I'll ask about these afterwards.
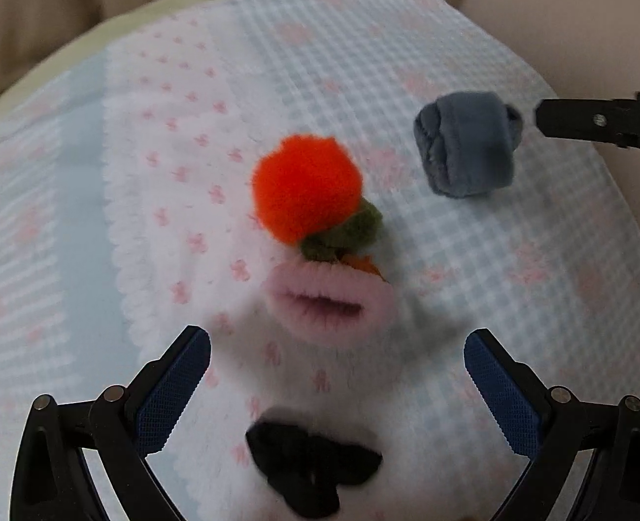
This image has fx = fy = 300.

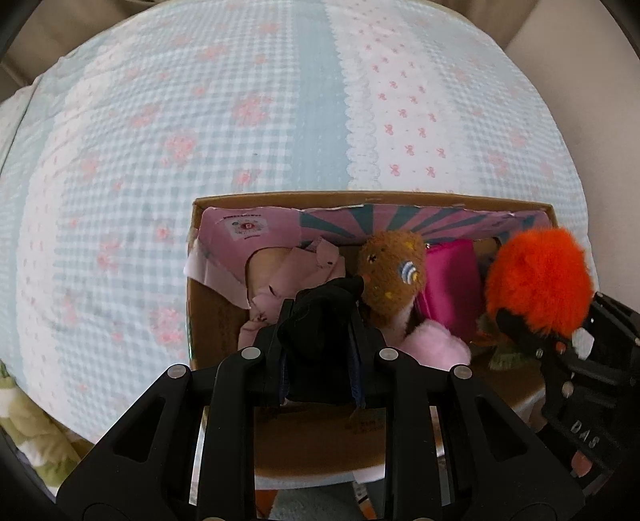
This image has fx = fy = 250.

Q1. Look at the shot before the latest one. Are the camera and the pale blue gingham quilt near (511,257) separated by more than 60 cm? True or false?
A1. False.

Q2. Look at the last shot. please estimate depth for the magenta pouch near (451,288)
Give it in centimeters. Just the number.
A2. 19.5

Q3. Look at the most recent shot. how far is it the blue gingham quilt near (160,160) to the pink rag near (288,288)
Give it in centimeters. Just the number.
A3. 24.8

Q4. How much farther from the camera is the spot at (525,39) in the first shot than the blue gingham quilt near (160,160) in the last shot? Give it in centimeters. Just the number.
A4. 12.1

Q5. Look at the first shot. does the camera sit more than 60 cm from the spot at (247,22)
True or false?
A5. False.

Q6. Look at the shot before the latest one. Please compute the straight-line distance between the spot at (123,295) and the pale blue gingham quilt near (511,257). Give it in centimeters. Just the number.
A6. 37.7

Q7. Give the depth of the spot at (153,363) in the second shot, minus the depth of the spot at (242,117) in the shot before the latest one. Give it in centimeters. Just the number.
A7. -9.6

